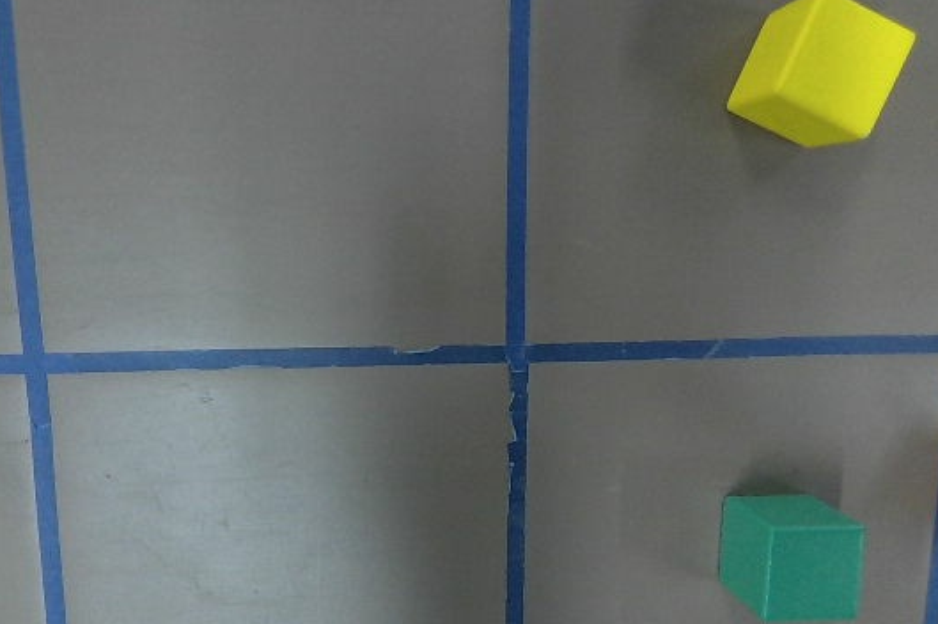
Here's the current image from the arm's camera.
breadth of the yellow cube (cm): 6.5
